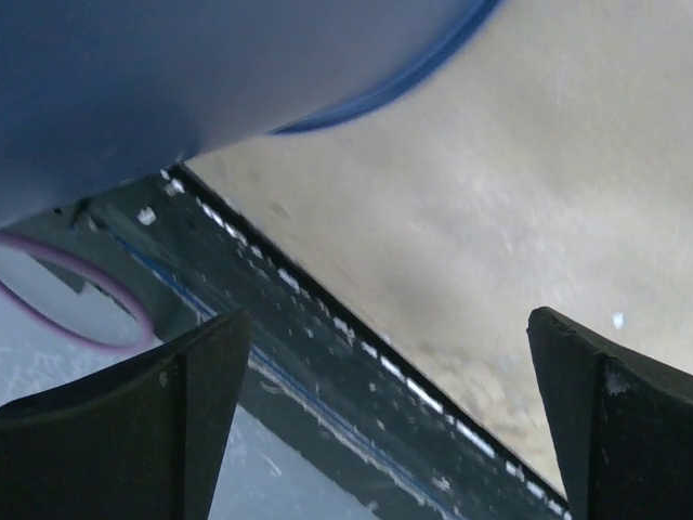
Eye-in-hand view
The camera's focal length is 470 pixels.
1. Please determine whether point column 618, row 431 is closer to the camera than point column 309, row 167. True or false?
true
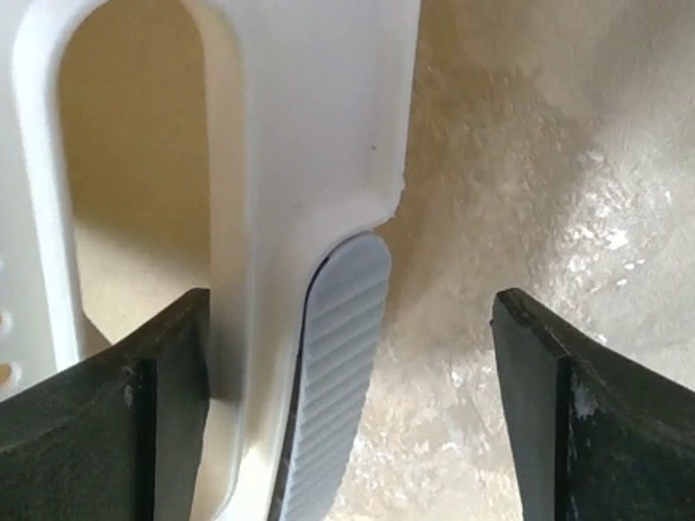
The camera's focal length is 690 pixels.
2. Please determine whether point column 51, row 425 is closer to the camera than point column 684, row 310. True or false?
true
